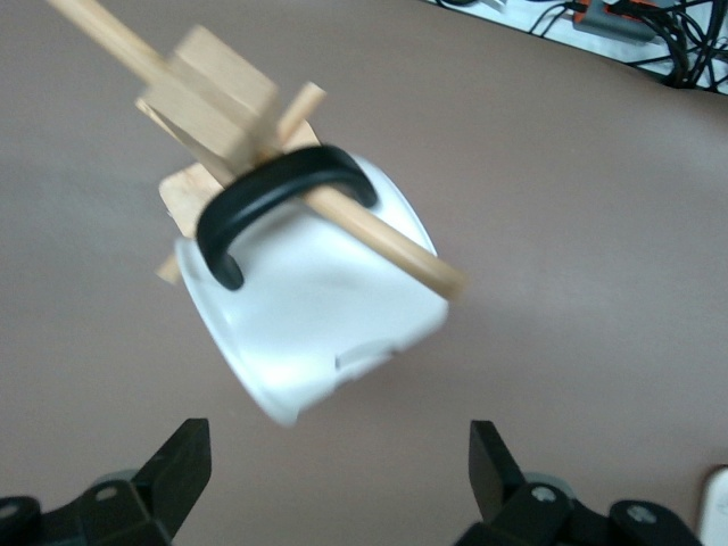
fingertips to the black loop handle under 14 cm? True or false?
True
